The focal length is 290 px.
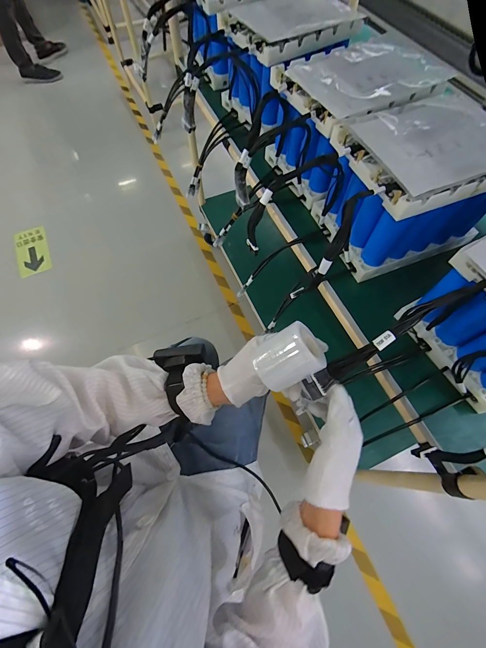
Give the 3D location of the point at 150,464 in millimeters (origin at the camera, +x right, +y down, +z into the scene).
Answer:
(-143, 218, 450)

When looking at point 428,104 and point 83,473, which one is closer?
point 83,473

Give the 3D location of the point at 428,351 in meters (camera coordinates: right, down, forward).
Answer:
(0.275, 0.041, 0.433)

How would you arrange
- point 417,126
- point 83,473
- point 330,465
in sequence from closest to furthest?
point 330,465 < point 83,473 < point 417,126

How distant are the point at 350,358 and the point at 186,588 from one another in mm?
267

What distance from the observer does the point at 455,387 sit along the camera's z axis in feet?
1.32

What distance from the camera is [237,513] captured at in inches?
19.11

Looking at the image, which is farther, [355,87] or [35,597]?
[355,87]

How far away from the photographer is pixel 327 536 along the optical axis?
0.29 meters

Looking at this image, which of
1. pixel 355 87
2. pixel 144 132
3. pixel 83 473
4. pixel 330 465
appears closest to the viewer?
pixel 330 465

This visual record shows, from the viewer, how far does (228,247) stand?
1153 mm

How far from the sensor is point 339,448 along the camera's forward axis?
283 millimetres

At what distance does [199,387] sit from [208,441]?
0.21 meters

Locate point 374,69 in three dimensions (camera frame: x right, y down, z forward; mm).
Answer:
(218, -422, 483)

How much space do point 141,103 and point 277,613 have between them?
247.2cm

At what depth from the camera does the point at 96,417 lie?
356 mm

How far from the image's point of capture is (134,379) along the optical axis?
36.8 centimetres

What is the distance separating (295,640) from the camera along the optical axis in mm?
285

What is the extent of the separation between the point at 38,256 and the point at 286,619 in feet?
5.45

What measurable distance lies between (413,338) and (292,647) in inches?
15.46

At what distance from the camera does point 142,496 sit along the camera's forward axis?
0.38 metres

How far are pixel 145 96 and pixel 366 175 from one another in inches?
80.60

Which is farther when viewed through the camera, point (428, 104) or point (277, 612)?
point (428, 104)
